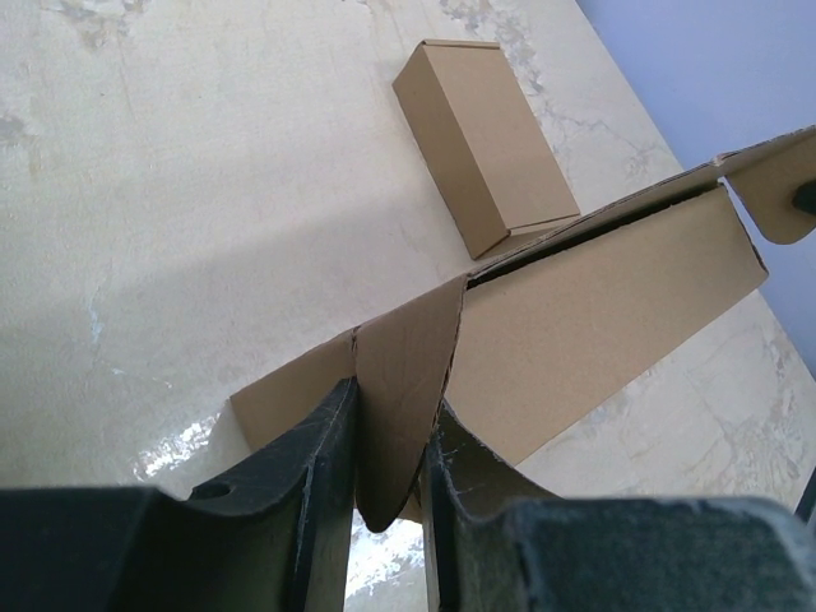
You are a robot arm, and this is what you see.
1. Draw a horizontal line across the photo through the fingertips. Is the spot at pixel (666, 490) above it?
no
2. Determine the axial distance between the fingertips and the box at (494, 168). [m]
approximately 0.266 m
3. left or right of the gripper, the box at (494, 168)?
right
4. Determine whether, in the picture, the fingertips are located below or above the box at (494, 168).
below
